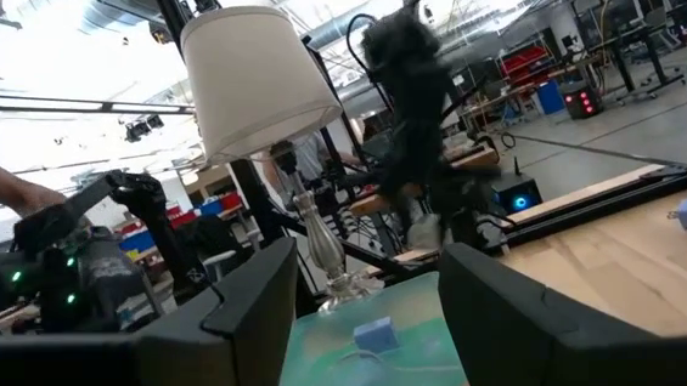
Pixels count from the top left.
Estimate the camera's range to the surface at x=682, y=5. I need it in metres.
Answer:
4.926
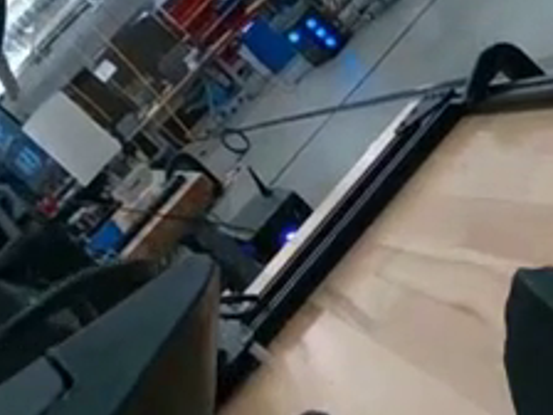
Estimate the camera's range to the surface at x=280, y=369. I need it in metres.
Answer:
0.709
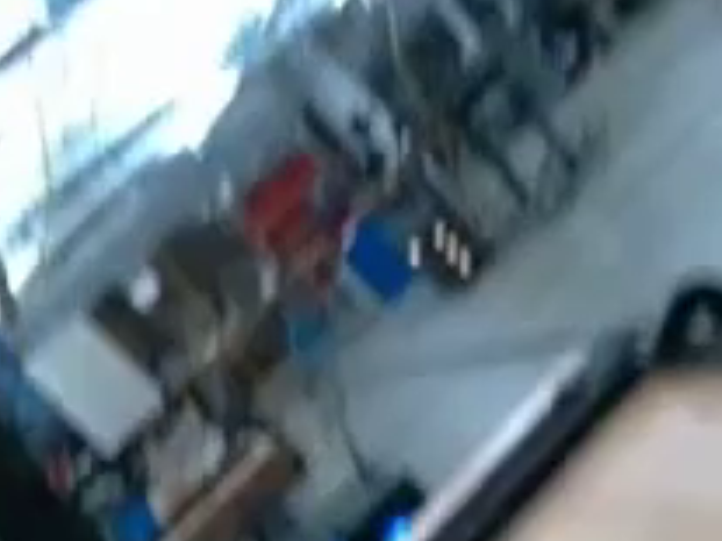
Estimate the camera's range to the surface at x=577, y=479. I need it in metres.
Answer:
0.754
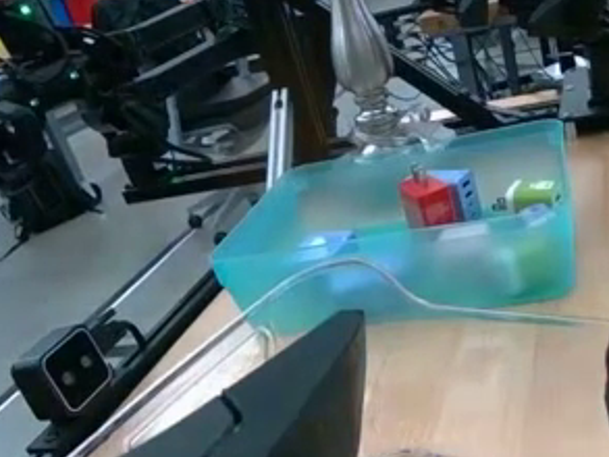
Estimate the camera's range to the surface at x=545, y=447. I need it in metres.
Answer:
0.310
